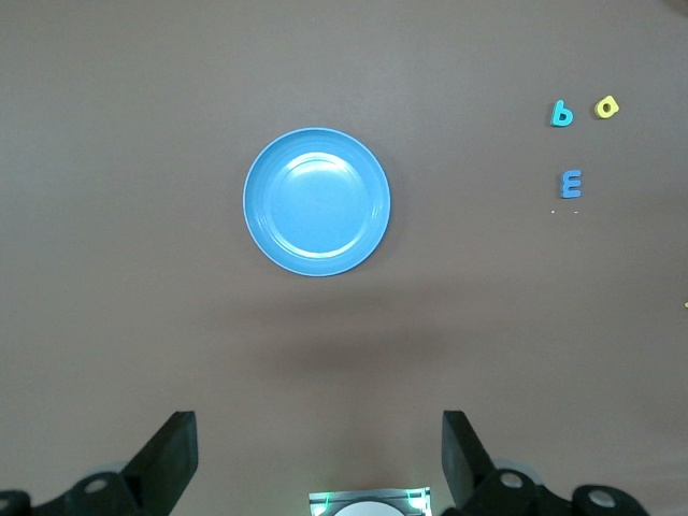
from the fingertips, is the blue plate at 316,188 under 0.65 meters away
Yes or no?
yes
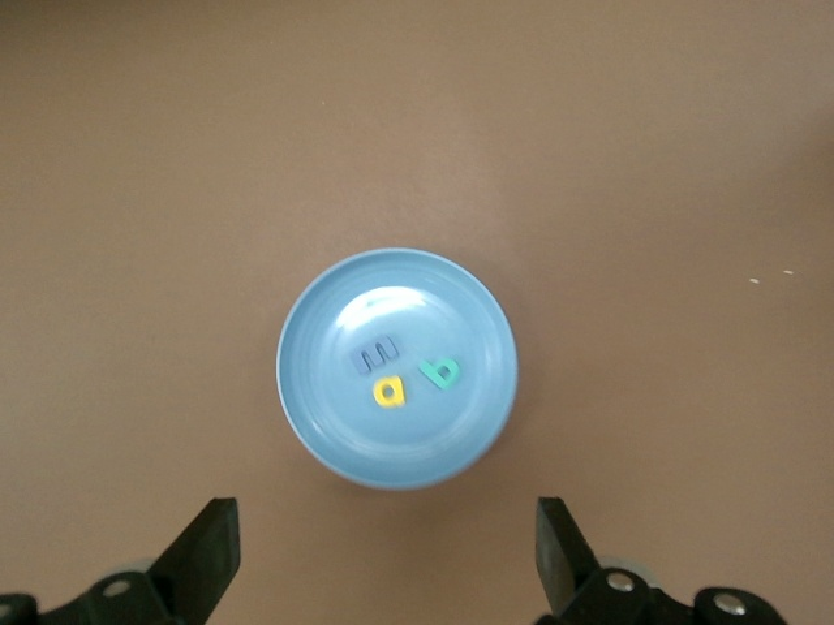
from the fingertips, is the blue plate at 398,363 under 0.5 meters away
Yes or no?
yes
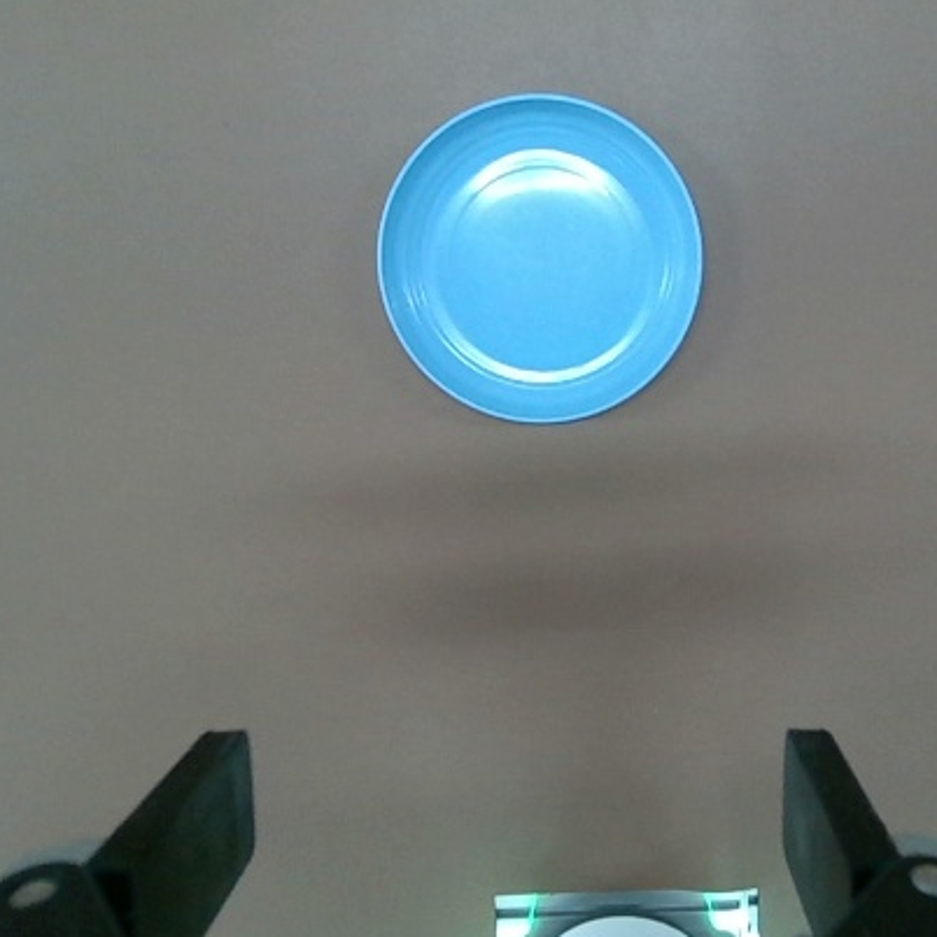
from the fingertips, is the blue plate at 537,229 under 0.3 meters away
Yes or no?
no
